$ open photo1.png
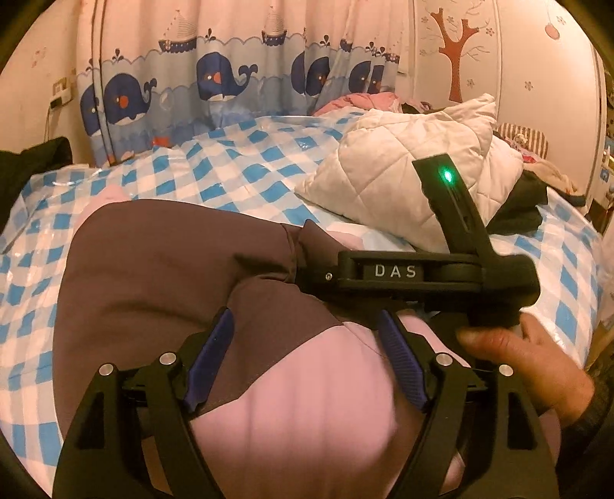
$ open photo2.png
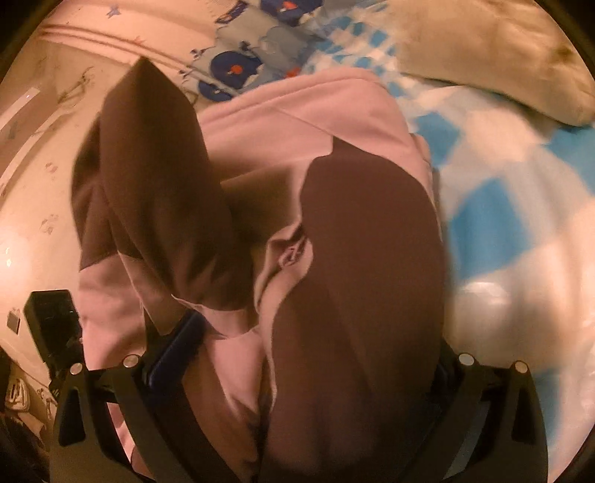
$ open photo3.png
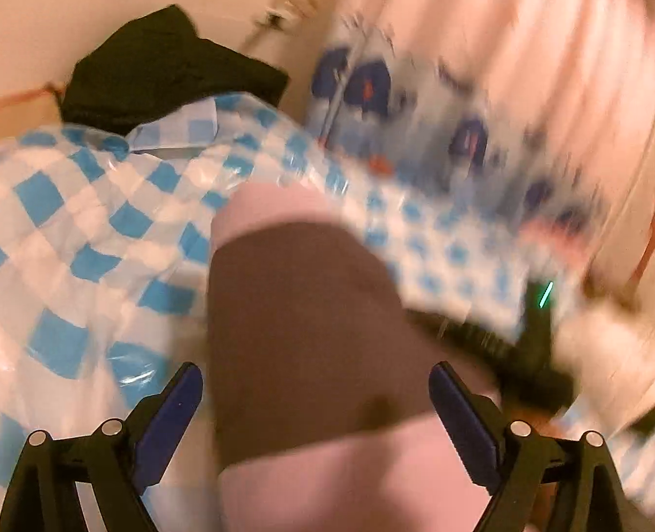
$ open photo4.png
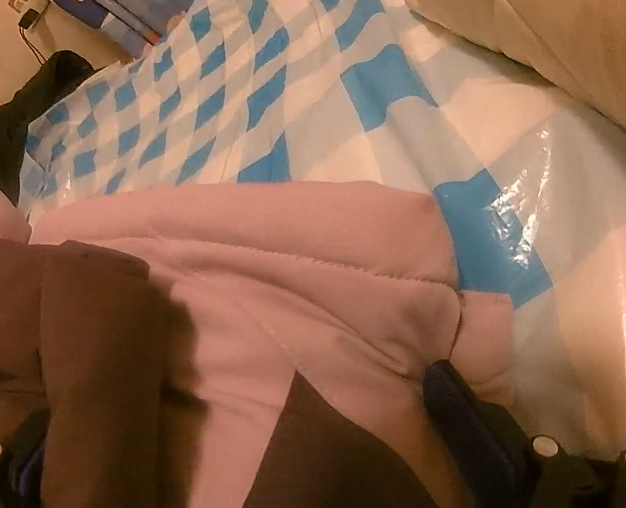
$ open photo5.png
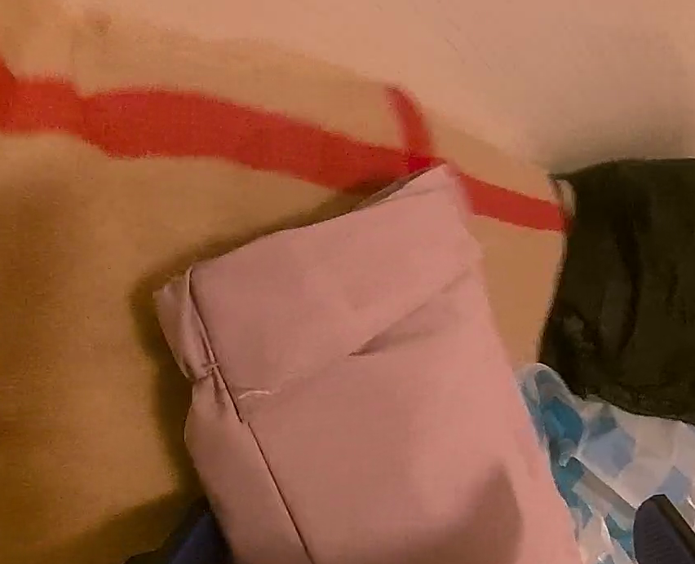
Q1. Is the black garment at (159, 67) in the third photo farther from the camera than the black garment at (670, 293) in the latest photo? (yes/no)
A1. yes

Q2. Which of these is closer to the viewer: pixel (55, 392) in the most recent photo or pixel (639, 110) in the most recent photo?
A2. pixel (55, 392) in the most recent photo

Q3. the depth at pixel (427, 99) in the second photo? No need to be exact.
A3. approximately 177 millimetres

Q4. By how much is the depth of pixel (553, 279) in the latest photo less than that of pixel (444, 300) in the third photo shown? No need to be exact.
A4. 281 millimetres

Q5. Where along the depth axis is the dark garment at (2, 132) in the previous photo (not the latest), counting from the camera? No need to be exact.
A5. approximately 710 millimetres

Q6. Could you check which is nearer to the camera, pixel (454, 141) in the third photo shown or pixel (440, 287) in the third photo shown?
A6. pixel (440, 287) in the third photo shown

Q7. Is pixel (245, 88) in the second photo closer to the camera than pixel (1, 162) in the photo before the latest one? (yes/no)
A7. no

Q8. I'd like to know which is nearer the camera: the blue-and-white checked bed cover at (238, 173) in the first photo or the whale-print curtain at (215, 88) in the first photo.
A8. the blue-and-white checked bed cover

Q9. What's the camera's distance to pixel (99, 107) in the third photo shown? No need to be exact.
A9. approximately 370 millimetres

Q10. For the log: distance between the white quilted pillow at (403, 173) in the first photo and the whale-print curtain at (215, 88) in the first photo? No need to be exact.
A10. approximately 822 millimetres

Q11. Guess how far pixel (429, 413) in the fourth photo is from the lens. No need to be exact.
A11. approximately 99 millimetres

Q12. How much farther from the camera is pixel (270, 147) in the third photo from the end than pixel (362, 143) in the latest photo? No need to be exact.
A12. 456 millimetres

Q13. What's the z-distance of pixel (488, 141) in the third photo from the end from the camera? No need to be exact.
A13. approximately 926 millimetres

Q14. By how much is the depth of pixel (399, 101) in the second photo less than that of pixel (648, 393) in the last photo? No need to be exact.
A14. 186 millimetres

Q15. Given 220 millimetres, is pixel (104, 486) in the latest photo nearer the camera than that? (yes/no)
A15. yes

